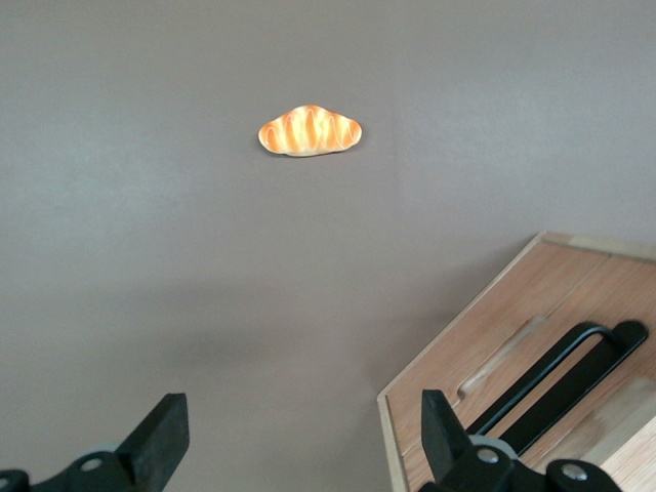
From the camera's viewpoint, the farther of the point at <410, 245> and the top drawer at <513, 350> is the point at <410, 245>.
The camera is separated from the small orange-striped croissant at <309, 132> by 51.0 cm.
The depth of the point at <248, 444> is 59.6 cm.
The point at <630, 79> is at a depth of 52.6 cm.
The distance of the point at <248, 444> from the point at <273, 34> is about 58.7 cm.
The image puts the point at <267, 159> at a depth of 54.6 cm.
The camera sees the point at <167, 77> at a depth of 53.7 cm.
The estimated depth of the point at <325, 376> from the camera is 58.1 cm.
